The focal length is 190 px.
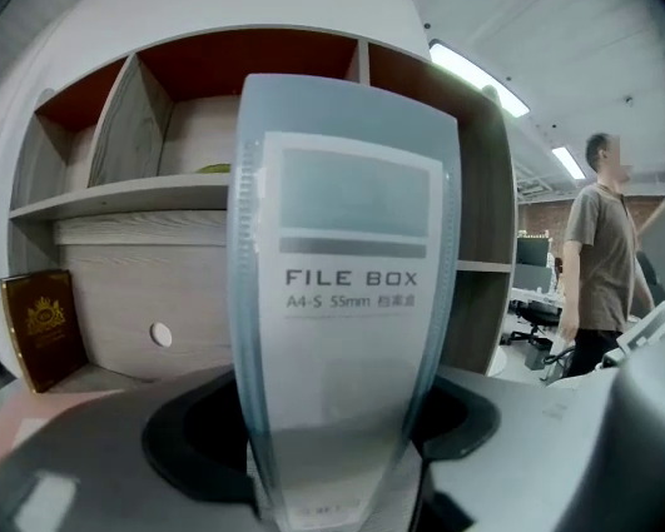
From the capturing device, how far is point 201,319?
269mm

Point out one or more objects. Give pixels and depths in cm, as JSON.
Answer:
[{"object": "box", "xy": [341, 309], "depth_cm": 5.6}]

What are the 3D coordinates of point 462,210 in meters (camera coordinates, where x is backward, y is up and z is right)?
(-0.315, 0.106, 0.246)

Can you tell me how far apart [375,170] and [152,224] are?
337 mm

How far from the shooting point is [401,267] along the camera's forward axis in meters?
0.059

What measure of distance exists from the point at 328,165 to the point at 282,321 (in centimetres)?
4.8

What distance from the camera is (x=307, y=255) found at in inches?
2.11

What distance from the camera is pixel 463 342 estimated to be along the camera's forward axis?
0.294 meters

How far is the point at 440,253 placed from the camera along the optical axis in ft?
0.204

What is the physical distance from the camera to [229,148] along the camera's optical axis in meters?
0.253

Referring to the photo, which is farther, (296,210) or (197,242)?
(197,242)

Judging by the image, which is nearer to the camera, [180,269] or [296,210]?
[296,210]

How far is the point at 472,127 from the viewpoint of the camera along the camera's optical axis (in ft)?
0.873

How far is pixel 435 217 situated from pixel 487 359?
1.086ft

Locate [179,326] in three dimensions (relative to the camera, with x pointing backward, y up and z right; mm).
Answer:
(-261, -102, -263)

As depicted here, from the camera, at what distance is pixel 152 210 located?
0.216m

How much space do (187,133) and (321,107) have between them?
0.348 m

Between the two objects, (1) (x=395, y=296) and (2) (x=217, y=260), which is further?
(2) (x=217, y=260)
